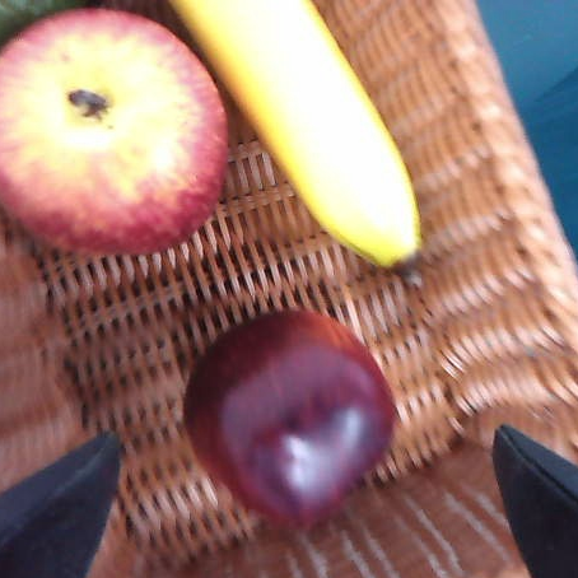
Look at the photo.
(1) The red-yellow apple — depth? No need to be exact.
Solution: approx. 15 cm
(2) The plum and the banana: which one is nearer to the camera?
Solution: the plum
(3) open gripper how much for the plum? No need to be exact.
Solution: approx. 6 cm
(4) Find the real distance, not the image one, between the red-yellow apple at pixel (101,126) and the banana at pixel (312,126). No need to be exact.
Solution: approx. 7 cm
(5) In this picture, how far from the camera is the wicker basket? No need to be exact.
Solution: approx. 19 cm
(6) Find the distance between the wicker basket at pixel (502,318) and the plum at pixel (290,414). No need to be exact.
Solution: approx. 8 cm
